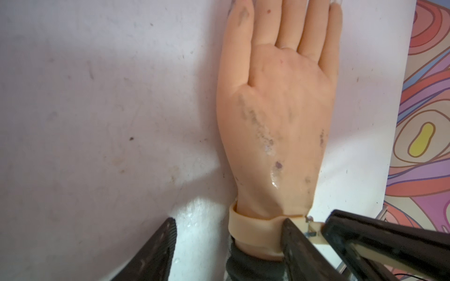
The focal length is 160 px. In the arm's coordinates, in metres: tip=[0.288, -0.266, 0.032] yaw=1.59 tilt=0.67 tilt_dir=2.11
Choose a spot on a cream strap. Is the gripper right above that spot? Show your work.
Cream strap: at (244, 230)
Where the gripper would land: (209, 211)
Error right in the image ≈ 0.011 m
Error up in the image ≈ -0.004 m
Image right, in the arm's axes = (cos(yaw), sin(yaw)) = (cos(1.59), sin(1.59)) = (-0.019, 1.000)
Image up, in the arm's axes = (-sin(yaw), cos(yaw)) = (-1.000, -0.019)
Move = error right × image right + error up × image up = 0.011 × (-0.019, 1.000) + (-0.004) × (-1.000, -0.019) = (0.004, 0.011) m
New position = tip + move = (0.288, -0.266) + (0.004, 0.011) = (0.292, -0.255) m
Distance to move = √(0.004² + 0.011²) = 0.012 m
Lined up (within 0.02 m)? 0.012 < 0.02, so yes
